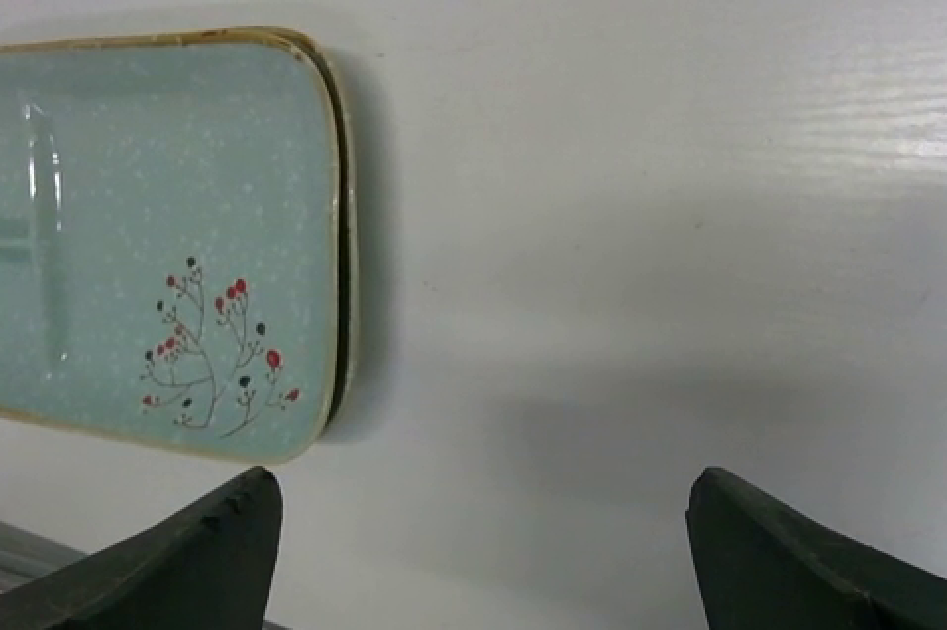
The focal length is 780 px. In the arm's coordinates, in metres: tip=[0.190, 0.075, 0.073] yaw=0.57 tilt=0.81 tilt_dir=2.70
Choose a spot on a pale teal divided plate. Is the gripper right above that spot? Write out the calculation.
Pale teal divided plate: pixel (123, 220)
Where the gripper would land: (633, 396)
Error right in the picture ≈ -0.182 m
Error up in the picture ≈ 0.053 m
Picture right, in the arm's axes = (cos(yaw), sin(yaw)) = (cos(0.57), sin(0.57)) = (0.842, 0.540)
Picture up, in the arm's axes = (-sin(yaw), cos(yaw)) = (-0.540, 0.842)
Move = error right × picture right + error up × picture up = -0.182 × (0.842, 0.540) + 0.053 × (-0.540, 0.842) = (-0.182, -0.054) m
Target = tip + move = (0.190, 0.075) + (-0.182, -0.054) = (0.008, 0.021) m
Distance to move = √((-0.182)² + (-0.054)²) = 0.190 m
Lined up (within 0.02 m)? 0.190 ≥ 0.02, so no
